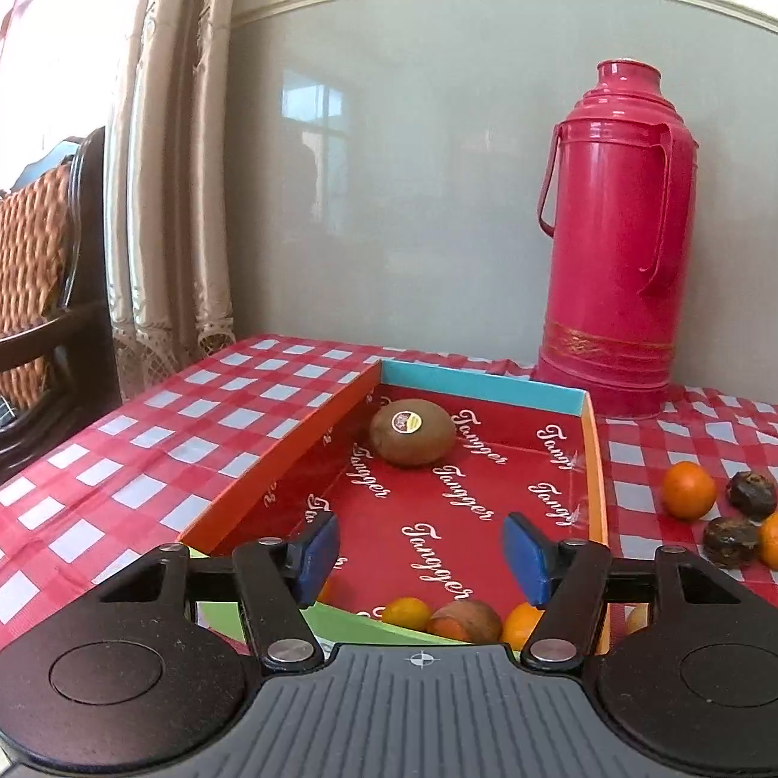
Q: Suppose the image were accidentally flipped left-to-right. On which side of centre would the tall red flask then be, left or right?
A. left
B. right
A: A
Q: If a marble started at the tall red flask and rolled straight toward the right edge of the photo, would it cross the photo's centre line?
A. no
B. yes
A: A
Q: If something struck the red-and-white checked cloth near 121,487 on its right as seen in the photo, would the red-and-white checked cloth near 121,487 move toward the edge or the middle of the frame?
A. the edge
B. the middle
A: A
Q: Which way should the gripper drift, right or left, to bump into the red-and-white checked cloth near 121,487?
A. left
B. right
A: A
